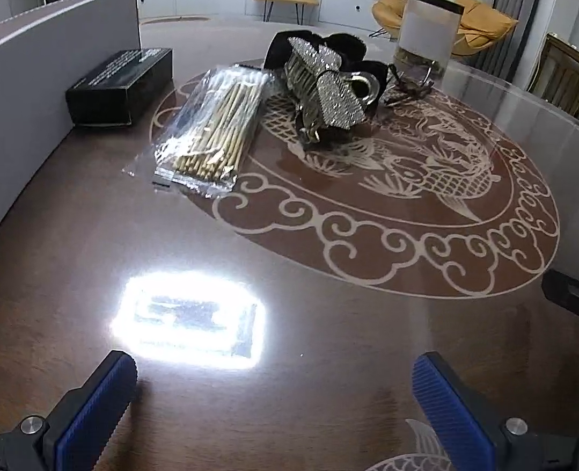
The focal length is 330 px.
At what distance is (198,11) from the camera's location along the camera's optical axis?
100.82 inches

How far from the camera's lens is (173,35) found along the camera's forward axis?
45.4 centimetres

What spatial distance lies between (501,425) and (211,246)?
0.152m

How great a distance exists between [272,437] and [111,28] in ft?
1.222

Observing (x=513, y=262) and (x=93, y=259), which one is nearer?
(x=93, y=259)

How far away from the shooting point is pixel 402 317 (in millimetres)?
155

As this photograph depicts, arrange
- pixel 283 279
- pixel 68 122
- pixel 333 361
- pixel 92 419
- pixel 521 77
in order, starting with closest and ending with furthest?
pixel 92 419 → pixel 333 361 → pixel 283 279 → pixel 68 122 → pixel 521 77

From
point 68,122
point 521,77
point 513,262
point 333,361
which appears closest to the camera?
point 333,361

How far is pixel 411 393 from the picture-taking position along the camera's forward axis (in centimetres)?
12.8

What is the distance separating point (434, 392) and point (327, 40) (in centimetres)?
35.9

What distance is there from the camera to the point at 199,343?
13.4 cm

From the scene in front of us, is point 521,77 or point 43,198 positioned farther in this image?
point 521,77

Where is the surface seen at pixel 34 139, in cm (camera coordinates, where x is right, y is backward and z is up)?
(-19.0, -18.7, 7.8)

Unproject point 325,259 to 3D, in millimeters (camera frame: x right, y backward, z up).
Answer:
(19, -173, -12)

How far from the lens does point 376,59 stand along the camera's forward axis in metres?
0.444

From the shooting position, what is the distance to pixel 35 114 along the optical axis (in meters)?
0.182

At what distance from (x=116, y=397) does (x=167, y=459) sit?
3.4 cm

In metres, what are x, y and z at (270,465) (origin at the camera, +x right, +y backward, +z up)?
(-0.007, -0.103, -0.087)

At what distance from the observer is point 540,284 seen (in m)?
0.182

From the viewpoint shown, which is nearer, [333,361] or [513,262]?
[333,361]

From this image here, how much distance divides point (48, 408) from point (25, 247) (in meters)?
0.103

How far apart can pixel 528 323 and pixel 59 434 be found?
23.2 centimetres

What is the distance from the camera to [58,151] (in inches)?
8.55
